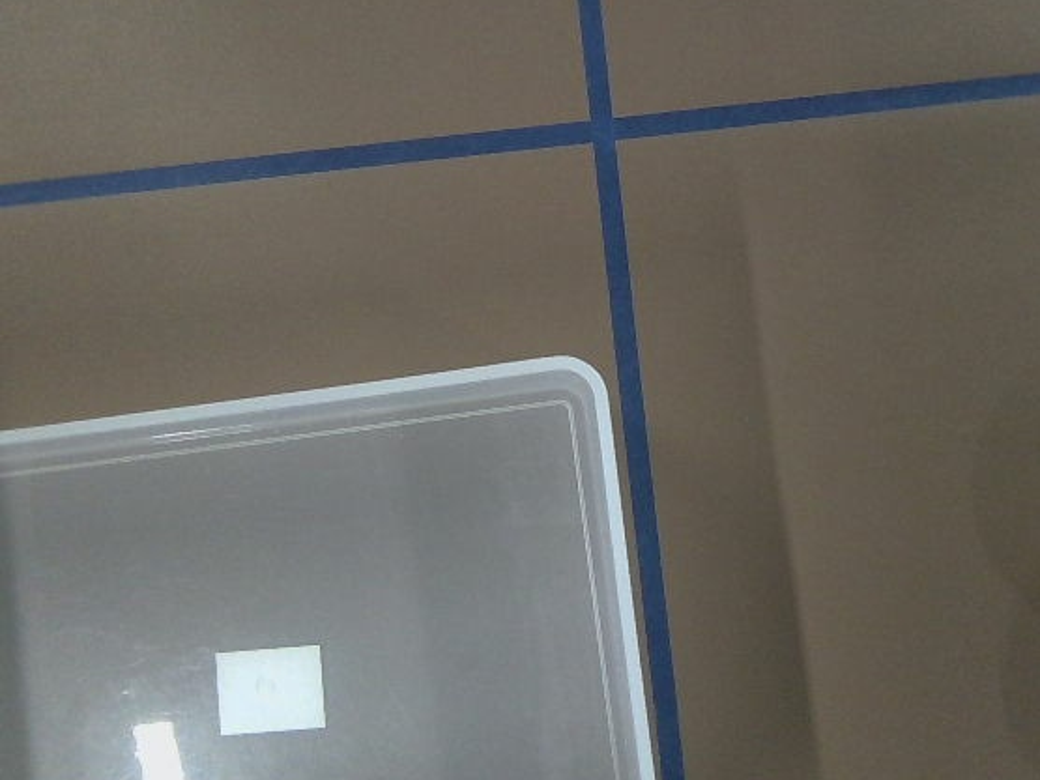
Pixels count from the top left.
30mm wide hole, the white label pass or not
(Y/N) N
